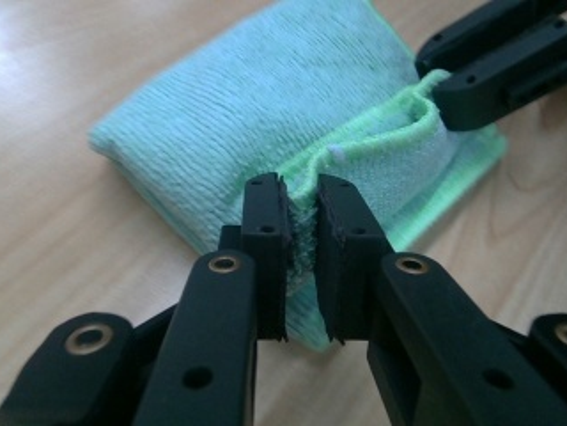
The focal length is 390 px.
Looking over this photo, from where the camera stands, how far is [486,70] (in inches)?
4.91

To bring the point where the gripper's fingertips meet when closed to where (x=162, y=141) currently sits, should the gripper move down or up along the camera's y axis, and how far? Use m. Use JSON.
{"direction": "up", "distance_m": 0.023}

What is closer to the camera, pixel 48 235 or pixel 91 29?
pixel 48 235

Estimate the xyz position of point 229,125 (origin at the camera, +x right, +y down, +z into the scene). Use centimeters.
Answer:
(-1.6, -2.6, 11.4)

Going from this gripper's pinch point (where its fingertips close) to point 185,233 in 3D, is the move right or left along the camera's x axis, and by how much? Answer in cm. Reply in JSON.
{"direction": "left", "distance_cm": 4.0}

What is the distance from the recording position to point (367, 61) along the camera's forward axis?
149 millimetres

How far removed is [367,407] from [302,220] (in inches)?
2.26

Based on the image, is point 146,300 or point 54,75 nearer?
point 146,300

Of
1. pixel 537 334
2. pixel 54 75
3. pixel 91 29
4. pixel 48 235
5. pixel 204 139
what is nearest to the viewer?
pixel 537 334

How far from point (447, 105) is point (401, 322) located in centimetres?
9.6

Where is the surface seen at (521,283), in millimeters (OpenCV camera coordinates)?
(81, 24, 132)

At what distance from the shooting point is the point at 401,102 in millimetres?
136

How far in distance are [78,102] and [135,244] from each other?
82 mm

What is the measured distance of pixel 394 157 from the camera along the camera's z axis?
115mm

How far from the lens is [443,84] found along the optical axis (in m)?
0.132

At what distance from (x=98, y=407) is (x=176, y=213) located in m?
0.070

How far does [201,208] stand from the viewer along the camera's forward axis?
10.6cm

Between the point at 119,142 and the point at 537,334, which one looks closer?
the point at 537,334

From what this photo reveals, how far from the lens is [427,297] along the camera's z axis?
63mm

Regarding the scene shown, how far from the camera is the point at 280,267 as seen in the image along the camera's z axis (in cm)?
7.9

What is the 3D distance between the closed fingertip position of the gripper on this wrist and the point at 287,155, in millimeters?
21

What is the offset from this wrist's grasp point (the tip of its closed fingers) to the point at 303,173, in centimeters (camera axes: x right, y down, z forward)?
(0.0, -1.4, 0.1)

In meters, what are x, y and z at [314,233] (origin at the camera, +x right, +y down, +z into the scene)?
(0.008, 0.005, 0.098)

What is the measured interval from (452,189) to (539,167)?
4.7 cm

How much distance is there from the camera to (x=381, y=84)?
146mm

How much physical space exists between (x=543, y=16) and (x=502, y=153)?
51 millimetres

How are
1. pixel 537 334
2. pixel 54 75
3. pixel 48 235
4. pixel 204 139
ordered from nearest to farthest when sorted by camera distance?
pixel 537 334 → pixel 204 139 → pixel 48 235 → pixel 54 75
